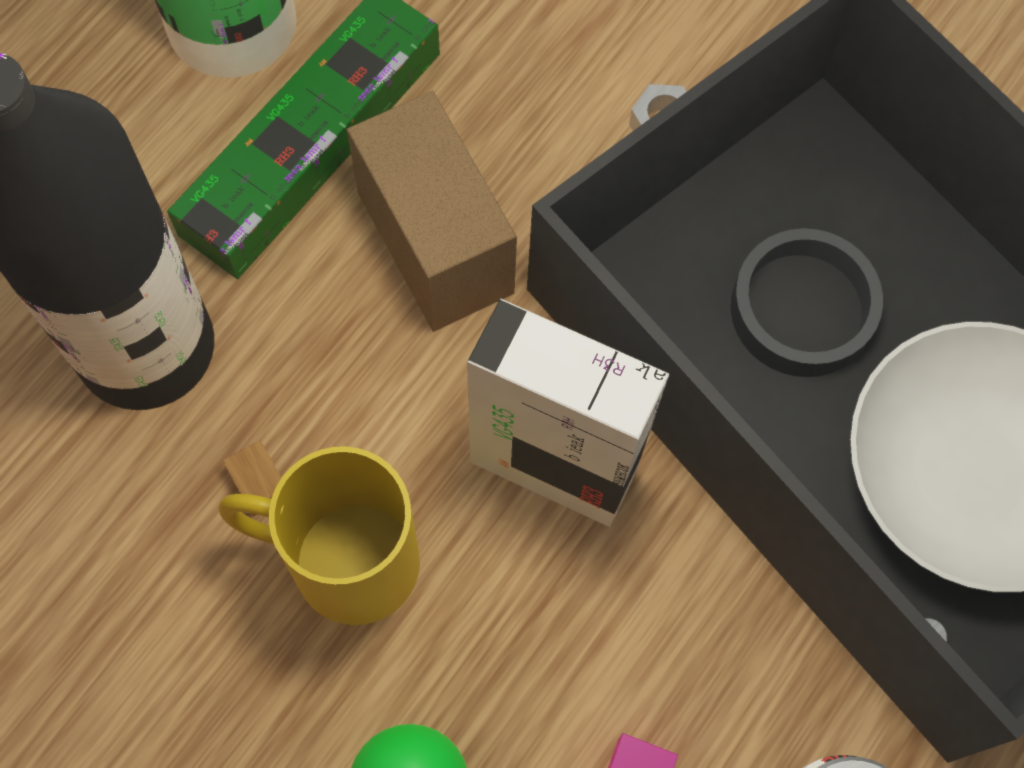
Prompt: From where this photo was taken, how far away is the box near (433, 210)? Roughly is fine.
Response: 35 in

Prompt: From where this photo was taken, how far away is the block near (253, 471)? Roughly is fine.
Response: 35 in

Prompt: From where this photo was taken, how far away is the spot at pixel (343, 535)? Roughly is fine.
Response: 35 in

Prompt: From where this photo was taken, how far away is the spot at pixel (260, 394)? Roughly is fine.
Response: 37 in

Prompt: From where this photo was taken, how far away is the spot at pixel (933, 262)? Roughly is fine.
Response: 38 in

